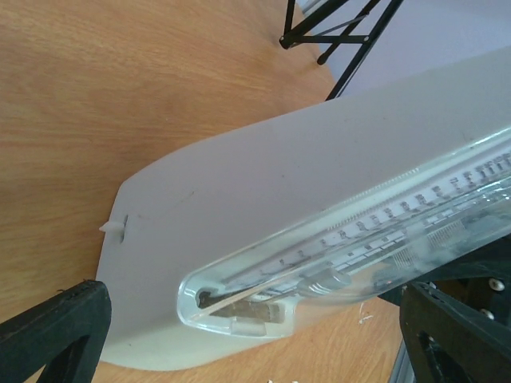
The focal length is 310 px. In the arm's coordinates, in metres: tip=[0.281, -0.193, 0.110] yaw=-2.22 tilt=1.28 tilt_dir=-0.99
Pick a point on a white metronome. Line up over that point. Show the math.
White metronome: at (277, 223)
Going straight down, the gripper lands at: (164, 326)
Offset right in the picture ≈ 0.001 m
Offset up in the picture ≈ 0.025 m
Picture right, in the arm's axes = (cos(yaw), sin(yaw)) = (cos(-2.22), sin(-2.22)) = (-0.605, -0.797)
Picture up, in the arm's axes = (-sin(yaw), cos(yaw)) = (0.797, -0.605)
Move = offset right × picture right + offset up × picture up = 0.001 × (-0.605, -0.797) + 0.025 × (0.797, -0.605) = (0.019, -0.016) m
Goal = tip + move = (0.281, -0.193) + (0.019, -0.016) = (0.300, -0.209) m
Distance to move = √(0.019² + (-0.016)²) = 0.025 m
Lined up already (within 0.02 m)? 0.025 ≥ 0.02, so no
